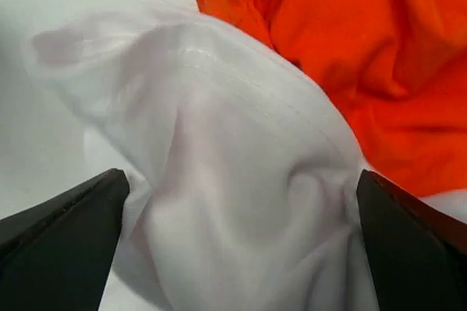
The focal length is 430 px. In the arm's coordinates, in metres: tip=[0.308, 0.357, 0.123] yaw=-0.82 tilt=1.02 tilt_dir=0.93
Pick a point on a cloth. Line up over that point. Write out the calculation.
Cloth: at (243, 163)
Where the gripper would land: (241, 181)
Gap right in the image ≈ 0.003 m
Gap up in the image ≈ 0.006 m
Image right, in the arm's axes = (cos(yaw), sin(yaw)) = (cos(-0.82), sin(-0.82)) = (0.682, -0.731)
Image up, in the arm's axes = (-sin(yaw), cos(yaw)) = (0.731, 0.682)
Move = gap right × image right + gap up × image up = 0.003 × (0.682, -0.731) + 0.006 × (0.731, 0.682) = (0.006, 0.002) m
Goal = tip + move = (0.308, 0.357) + (0.006, 0.002) = (0.314, 0.359) m
Distance to move = √(0.006² + 0.002²) = 0.006 m
Lined up to begin with (within 0.02 m)? 0.006 < 0.02, so yes
